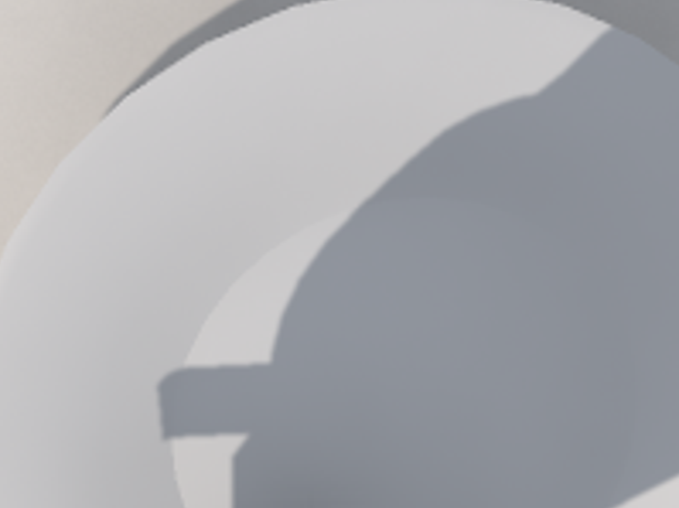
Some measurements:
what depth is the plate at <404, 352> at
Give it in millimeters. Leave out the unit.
165

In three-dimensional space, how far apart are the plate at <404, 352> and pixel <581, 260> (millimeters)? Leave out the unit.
38

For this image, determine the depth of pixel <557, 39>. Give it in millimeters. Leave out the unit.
140

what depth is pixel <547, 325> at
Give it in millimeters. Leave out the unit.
168

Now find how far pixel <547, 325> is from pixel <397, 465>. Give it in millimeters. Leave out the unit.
39

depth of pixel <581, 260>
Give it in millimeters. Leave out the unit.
166

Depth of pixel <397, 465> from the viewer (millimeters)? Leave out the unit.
170

